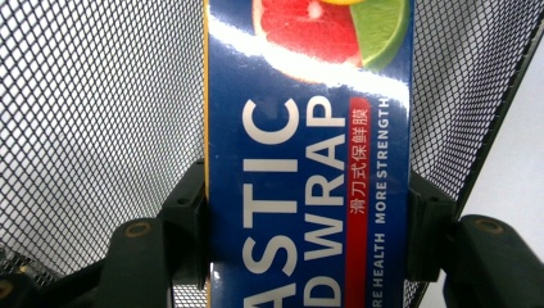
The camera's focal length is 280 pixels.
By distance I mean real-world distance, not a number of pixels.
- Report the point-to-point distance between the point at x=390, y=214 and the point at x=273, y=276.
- approx. 3.6 centimetres
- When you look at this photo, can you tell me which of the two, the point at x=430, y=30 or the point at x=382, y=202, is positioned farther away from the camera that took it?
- the point at x=430, y=30
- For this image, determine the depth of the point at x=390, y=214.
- approx. 7.4 centimetres
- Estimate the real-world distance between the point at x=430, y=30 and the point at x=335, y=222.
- approx. 15.2 centimetres
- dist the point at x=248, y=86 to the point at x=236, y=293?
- approx. 5.8 centimetres
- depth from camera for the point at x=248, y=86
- approx. 7.5 centimetres
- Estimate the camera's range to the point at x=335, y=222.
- approx. 7.6 centimetres
